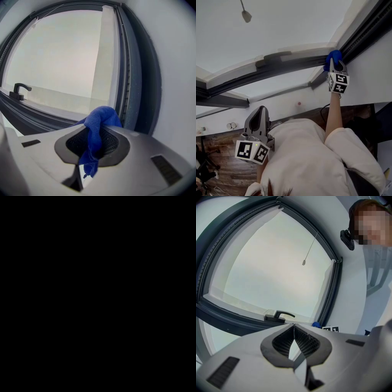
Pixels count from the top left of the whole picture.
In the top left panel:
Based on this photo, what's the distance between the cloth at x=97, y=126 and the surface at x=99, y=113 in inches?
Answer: about 0.9 inches
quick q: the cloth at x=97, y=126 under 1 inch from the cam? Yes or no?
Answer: no
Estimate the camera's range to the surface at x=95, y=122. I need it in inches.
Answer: about 3.4 inches
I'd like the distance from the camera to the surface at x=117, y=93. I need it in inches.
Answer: about 5.3 inches
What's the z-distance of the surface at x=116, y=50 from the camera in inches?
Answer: about 6.0 inches
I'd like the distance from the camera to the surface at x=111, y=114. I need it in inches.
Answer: about 4.2 inches
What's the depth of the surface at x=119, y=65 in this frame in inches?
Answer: about 5.3 inches
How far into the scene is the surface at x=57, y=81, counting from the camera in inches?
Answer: about 6.2 inches
